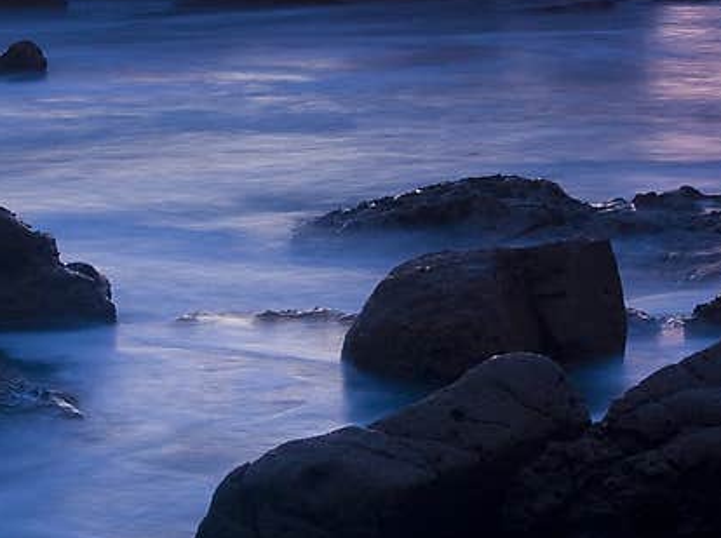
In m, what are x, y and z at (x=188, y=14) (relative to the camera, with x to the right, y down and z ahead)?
(-3.11, -4.61, 30.42)

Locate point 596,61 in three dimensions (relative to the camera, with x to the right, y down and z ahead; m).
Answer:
(3.17, -2.78, 22.66)

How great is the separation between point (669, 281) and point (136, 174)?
662 centimetres

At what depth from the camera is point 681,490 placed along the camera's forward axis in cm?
492

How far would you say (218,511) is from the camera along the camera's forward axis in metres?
4.88

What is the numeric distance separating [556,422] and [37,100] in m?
15.3

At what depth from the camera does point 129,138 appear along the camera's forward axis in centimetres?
1682

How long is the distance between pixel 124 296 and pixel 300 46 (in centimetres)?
1662

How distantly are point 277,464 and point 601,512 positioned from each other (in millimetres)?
963

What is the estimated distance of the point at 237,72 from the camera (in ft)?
74.2

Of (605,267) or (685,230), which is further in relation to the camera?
(685,230)

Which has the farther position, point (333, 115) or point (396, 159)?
point (333, 115)

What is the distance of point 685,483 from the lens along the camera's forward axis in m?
4.91

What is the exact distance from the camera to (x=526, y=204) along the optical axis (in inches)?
383

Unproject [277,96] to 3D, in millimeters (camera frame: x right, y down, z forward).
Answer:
(-975, -2032, 19874)

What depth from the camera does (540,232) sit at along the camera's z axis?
941 centimetres

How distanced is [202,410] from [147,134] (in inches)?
407

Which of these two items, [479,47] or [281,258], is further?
[479,47]

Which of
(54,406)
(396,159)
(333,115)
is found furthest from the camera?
(333,115)

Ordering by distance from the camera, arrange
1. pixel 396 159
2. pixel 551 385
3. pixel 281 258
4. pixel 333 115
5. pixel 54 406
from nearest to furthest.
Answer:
pixel 551 385 → pixel 54 406 → pixel 281 258 → pixel 396 159 → pixel 333 115

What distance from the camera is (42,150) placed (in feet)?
52.4

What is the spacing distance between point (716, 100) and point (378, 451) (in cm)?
1465

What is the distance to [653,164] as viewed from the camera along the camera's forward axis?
1459 centimetres
